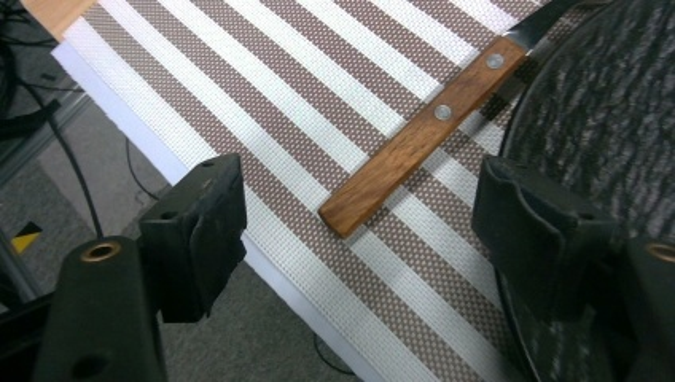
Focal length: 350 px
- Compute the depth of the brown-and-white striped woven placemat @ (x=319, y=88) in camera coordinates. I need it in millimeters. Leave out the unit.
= 154
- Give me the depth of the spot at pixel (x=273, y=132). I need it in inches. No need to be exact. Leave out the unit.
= 6
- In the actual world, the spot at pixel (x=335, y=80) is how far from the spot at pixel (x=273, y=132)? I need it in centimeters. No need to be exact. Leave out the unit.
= 4
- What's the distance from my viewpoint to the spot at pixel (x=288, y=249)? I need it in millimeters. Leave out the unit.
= 140
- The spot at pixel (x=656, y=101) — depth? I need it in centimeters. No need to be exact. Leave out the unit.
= 12
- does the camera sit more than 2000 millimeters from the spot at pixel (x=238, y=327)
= Nope
